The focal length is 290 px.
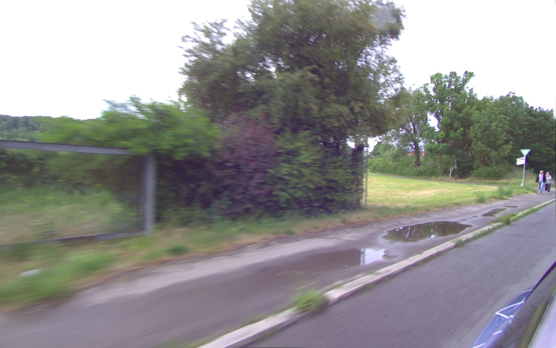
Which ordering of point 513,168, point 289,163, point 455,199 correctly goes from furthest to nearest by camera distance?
point 513,168, point 455,199, point 289,163

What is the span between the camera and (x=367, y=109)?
28.4ft

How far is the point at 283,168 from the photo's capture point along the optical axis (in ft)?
23.3

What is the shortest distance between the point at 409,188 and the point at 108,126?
72.7ft

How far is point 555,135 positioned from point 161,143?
5235cm

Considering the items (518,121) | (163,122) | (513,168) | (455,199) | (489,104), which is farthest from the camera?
(489,104)

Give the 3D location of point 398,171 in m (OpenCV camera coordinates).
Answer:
(22.10, 0.20, 51.35)

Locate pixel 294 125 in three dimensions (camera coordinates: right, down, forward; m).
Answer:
(0.60, -1.31, 8.67)

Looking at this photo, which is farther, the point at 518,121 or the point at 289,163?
the point at 518,121

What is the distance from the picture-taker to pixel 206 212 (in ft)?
22.1

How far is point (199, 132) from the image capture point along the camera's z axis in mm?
6592

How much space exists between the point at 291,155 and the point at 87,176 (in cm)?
462

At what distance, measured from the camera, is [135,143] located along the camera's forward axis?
5501 mm

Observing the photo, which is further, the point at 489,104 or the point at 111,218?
the point at 489,104

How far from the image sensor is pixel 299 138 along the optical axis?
8.19 metres

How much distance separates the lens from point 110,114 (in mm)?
5955

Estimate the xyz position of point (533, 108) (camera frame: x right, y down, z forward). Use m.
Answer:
(36.49, -8.40, 40.45)

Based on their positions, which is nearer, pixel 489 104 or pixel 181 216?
pixel 181 216

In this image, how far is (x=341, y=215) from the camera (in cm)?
798

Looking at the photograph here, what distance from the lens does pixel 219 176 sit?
21.3 feet

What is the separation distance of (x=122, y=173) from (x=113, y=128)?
3.50 ft

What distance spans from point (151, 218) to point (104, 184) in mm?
1256

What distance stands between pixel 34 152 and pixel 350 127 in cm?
701
